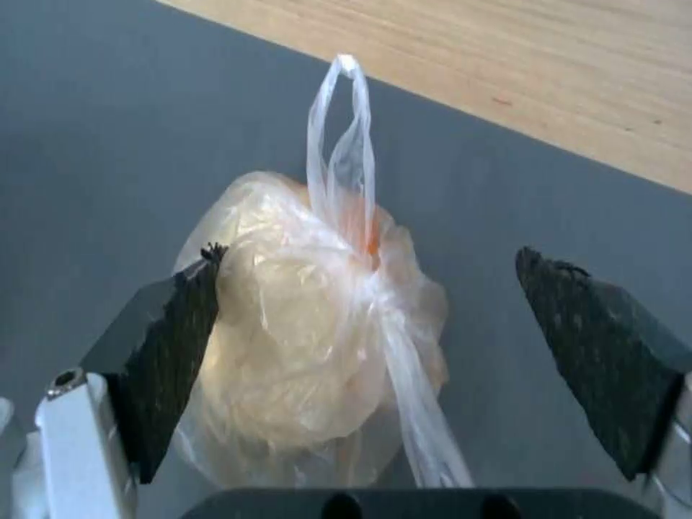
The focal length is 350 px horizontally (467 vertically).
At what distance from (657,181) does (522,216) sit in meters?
0.108

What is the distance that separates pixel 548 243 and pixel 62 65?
309 millimetres

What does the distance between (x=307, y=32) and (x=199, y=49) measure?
0.247 ft

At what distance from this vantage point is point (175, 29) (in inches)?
9.46

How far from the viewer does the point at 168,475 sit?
0.463 feet

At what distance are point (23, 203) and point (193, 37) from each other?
0.127m

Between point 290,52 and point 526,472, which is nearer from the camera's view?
point 526,472

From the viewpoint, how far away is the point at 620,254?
8.19 inches

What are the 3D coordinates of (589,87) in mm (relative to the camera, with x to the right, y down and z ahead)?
(183, -99, 265)

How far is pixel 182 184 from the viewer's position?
0.194 m

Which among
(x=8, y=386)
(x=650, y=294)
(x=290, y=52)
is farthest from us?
(x=290, y=52)

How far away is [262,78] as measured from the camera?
9.07 inches

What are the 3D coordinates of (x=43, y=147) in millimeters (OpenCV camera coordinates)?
(-171, -47, 194)

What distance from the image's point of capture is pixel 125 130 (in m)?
0.204

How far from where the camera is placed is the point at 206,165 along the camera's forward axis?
20.1 cm

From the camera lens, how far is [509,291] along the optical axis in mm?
191

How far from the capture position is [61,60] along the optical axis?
0.717 feet

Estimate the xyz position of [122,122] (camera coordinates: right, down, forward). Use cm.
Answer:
(-13.4, -6.1, 20.6)

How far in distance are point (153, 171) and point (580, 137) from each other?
10.92 inches

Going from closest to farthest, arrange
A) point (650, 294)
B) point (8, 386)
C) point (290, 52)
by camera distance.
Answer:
1. point (8, 386)
2. point (650, 294)
3. point (290, 52)

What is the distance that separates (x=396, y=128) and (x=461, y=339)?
108 mm

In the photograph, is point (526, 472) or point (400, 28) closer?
point (526, 472)
